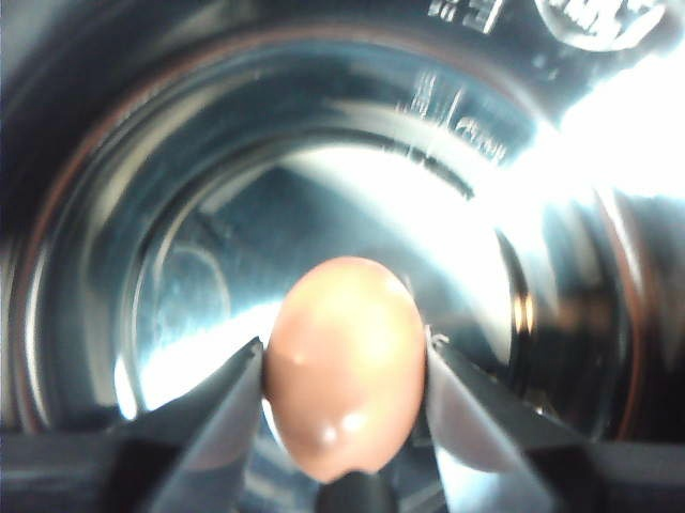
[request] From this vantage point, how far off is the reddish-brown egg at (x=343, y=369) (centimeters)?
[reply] 10.6 cm
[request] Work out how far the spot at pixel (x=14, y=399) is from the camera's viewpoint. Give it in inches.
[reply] 5.7 in
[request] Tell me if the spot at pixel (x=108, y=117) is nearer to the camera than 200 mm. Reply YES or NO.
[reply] YES
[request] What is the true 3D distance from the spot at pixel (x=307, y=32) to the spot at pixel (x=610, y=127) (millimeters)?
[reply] 82 mm
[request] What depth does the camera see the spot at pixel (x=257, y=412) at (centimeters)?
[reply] 11.9 cm
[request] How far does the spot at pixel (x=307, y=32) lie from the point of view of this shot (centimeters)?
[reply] 13.3 cm
